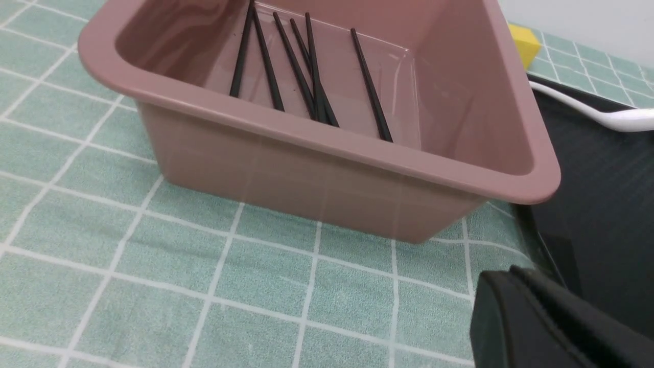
Input: distance camera the surface at (624, 62)
I need it in mm. Tell me briefly.
Output: 601 mm.
Input: How far back from the lens is the surface at (558, 351) (mm)? Tell me briefly.
Output: About 85 mm from the camera.
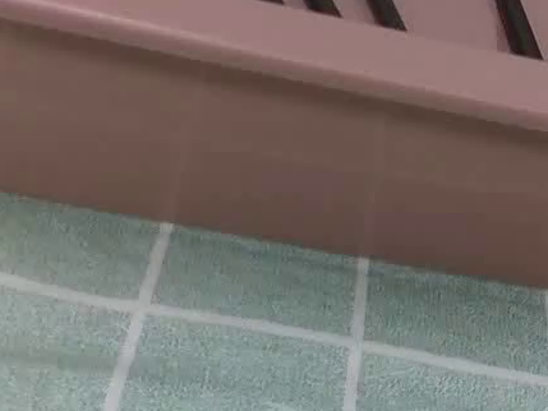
Input: distance camera the surface at (482, 262)
I need it in mm. Tell me briefly.
Output: 267 mm.
Input: How far back from the lens is the surface at (369, 101) (mm)? Tell me briefly.
Output: About 210 mm from the camera.
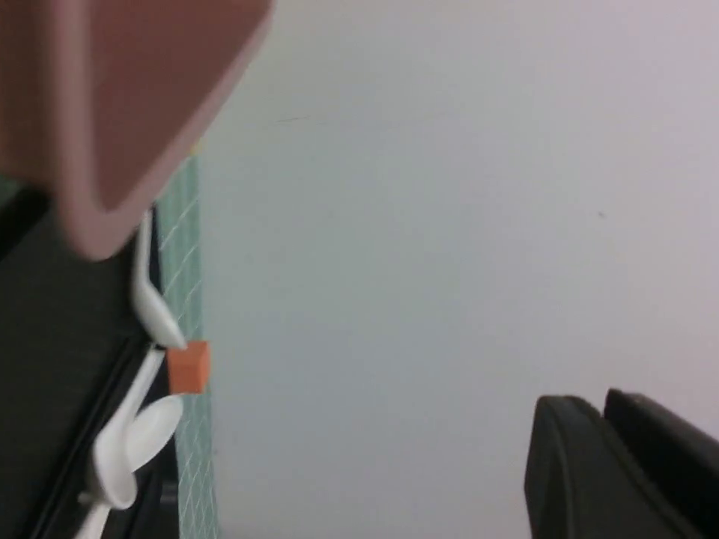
Input: distance camera the surface at (115, 448)
I need it in mm. Tell me briefly.
Output: 441 mm.
Input: How far back from the lens is the surface at (323, 148) (mm)? Tell me briefly.
Output: About 646 mm from the camera.
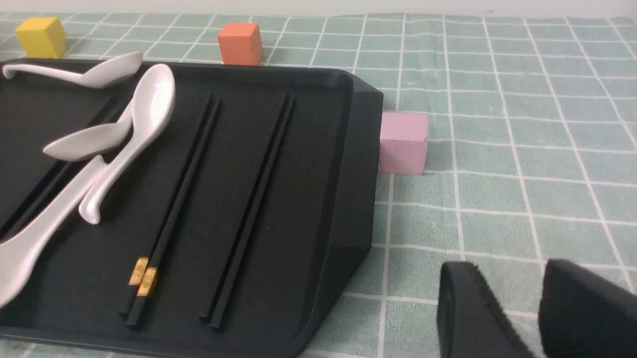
Input: distance camera the surface at (34, 278)
I need it in mm. Tell me briefly.
Output: 299 mm.
Input: How far back from the lens is the surface at (58, 330) (mm)? Tell me briefly.
Output: About 268 mm from the camera.
